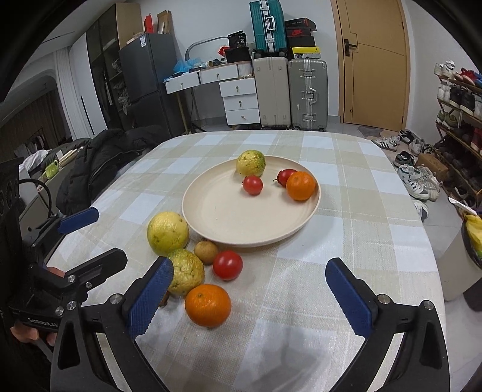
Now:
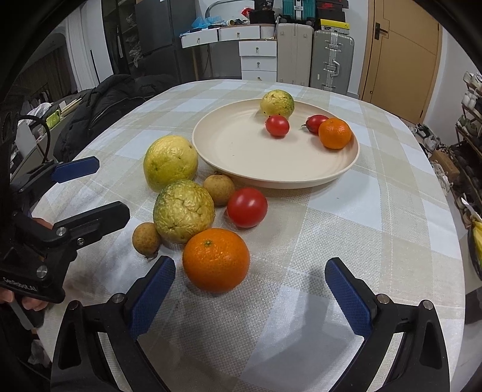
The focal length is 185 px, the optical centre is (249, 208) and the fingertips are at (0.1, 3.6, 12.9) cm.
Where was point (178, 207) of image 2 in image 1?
[177, 272]
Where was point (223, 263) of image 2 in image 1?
[211, 308]
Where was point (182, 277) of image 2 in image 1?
[186, 318]
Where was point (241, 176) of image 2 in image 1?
[221, 242]
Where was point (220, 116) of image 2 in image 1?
[204, 181]
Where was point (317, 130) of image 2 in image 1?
[285, 185]
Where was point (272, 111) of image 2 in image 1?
[246, 172]
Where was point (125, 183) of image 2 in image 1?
[132, 247]
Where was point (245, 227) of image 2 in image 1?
[227, 280]
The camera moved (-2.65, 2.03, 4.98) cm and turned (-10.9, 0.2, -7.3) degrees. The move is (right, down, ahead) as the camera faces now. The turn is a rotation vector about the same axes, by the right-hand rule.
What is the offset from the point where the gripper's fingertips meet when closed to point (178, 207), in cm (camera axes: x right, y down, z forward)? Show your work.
Same point in image 1: (177, 272)
Lens distortion: too large to triangulate
Depth ~ 11.0 cm
Right of the camera ~ -4.4 cm
Down from the camera ~ -0.1 cm
From the fingertips = (right, down, depth) - fingertips = (-4.4, -0.1, 11.0) - (0.1, 3.6, 12.9) = (-4.5, -3.7, -1.9) cm
Would the fingertips close on that exact spot? no
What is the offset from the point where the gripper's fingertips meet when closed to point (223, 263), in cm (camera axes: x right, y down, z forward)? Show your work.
Same point in image 1: (211, 308)
Lens distortion: too large to triangulate
Depth ~ 9.6 cm
Right of the camera ~ -1.4 cm
Down from the camera ~ 3.0 cm
From the fingertips = (right, down, depth) - fingertips = (-1.4, 3.0, 9.6) - (0.1, 3.6, 12.9) = (-1.5, -0.6, -3.3) cm
Would the fingertips close on that exact spot? maybe
